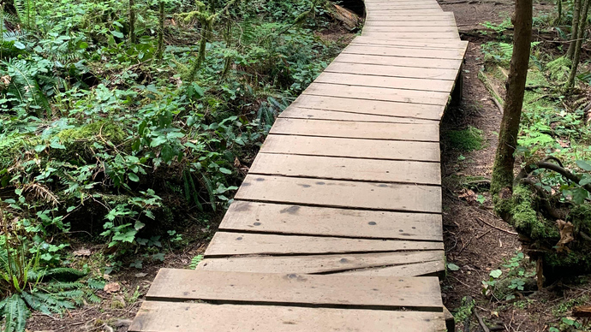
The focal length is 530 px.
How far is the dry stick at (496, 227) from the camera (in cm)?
437.1
